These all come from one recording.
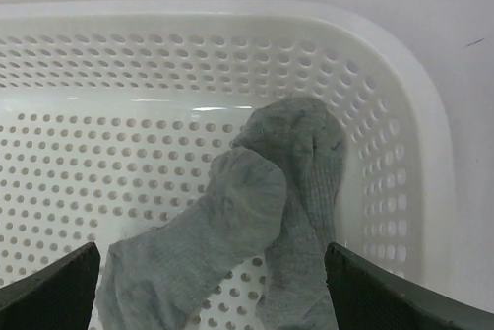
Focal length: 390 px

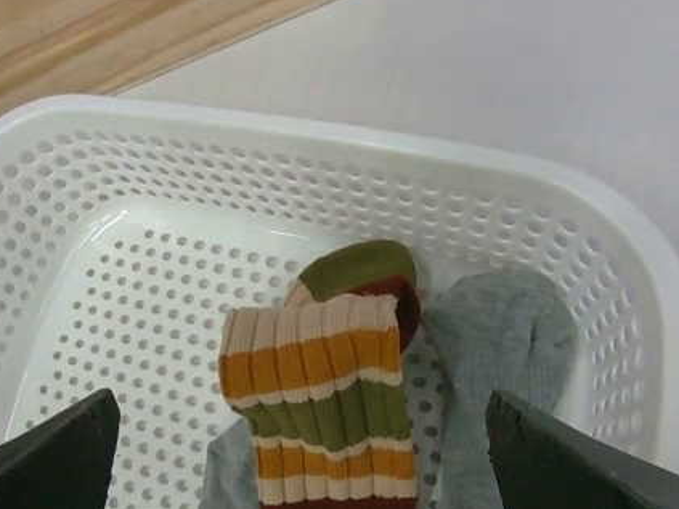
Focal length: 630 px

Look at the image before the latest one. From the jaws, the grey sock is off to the left as seen in the photo.
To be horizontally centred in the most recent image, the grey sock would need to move right.
